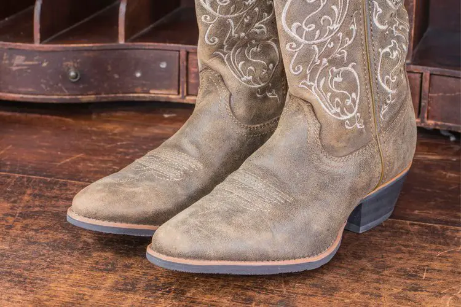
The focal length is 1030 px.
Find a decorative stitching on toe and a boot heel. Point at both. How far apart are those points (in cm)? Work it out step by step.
Decorative stitching on toe: pixel (163, 166), depth ~ 99.3 cm
Boot heel: pixel (375, 207), depth ~ 99.0 cm
Difference across the image ~ 20.8 cm
Depth difference = 99.3 - 99.0 = 0.3 cm
Distance = sqrt(difference across the image**2 + depth difference**2) = sqrt(20.8**2 + 0.3**2) = 20.8 cm
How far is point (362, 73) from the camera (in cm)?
91.3
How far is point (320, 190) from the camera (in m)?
0.92
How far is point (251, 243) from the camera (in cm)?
88.4
